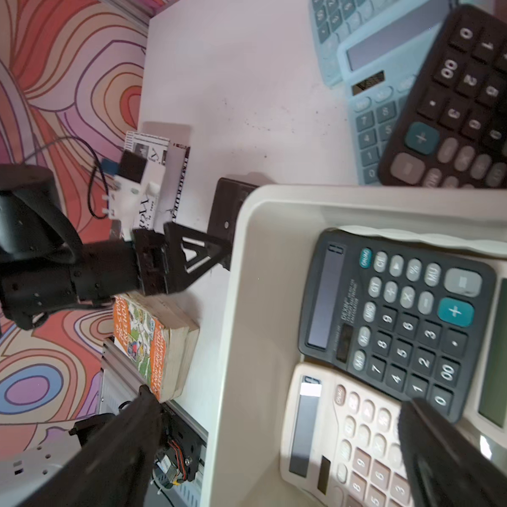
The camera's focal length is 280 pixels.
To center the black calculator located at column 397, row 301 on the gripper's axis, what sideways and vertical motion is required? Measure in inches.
The in-plane displacement from the gripper axis to the black calculator located at column 397, row 301 amounts to 3.7 in right and 2.2 in down.
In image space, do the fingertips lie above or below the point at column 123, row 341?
The fingertips appear below the point at column 123, row 341 in the image.
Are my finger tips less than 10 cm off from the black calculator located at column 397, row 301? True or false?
false
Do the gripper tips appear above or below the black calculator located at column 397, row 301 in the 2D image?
The gripper tips appear below the black calculator located at column 397, row 301 in the 2D image.
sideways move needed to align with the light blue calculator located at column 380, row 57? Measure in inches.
3.6 in right to line up with the light blue calculator located at column 380, row 57.
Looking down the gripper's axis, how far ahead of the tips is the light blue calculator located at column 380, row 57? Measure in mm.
The light blue calculator located at column 380, row 57 is 267 mm ahead.
